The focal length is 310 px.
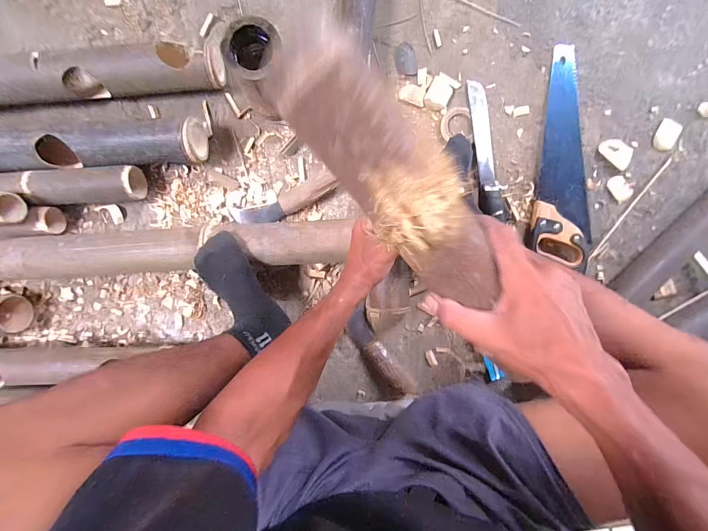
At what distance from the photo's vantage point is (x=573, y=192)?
2.064 ft

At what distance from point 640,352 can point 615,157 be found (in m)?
0.483

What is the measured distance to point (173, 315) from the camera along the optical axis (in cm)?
62.9

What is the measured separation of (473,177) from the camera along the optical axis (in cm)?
62.9

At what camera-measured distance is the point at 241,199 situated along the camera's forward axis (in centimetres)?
62.3

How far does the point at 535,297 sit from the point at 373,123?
17.4 cm

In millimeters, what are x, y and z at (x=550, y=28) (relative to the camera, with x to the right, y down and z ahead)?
(403, -485, 643)

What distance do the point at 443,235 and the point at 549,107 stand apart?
60.6 centimetres

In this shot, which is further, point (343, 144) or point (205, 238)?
point (205, 238)

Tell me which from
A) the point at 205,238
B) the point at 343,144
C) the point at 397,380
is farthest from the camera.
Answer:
the point at 397,380

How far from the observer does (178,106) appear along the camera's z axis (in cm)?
62.6

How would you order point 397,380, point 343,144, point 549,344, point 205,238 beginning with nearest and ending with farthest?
point 343,144 → point 549,344 → point 205,238 → point 397,380

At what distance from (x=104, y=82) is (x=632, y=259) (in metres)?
1.084

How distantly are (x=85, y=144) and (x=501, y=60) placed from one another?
798mm

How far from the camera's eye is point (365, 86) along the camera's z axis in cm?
19.8

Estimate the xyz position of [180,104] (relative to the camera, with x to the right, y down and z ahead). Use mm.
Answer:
(-347, -322, 627)

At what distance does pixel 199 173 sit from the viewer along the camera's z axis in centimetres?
62.0

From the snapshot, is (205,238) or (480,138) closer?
(205,238)

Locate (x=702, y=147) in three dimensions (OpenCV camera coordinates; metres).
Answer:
(0.720, -0.244, 0.649)

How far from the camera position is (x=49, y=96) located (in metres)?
0.597

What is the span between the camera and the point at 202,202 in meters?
0.622

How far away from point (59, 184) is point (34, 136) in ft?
0.261
